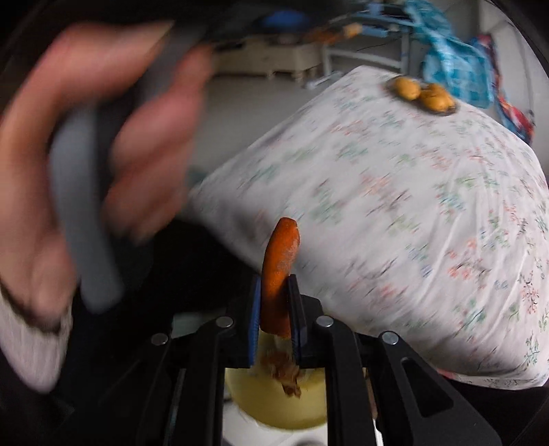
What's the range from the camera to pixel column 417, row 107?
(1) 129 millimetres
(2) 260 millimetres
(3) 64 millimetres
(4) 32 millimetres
(2) 260 millimetres

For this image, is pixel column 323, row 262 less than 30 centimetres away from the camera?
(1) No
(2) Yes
(2) Yes

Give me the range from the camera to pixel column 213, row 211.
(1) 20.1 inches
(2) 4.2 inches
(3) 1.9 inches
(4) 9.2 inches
(4) 9.2 inches

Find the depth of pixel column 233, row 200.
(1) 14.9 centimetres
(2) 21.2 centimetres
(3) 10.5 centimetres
(2) 21.2 centimetres

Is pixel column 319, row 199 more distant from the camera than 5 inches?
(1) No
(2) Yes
(2) Yes

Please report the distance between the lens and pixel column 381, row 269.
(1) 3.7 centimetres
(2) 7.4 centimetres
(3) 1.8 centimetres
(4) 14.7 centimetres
(4) 14.7 centimetres

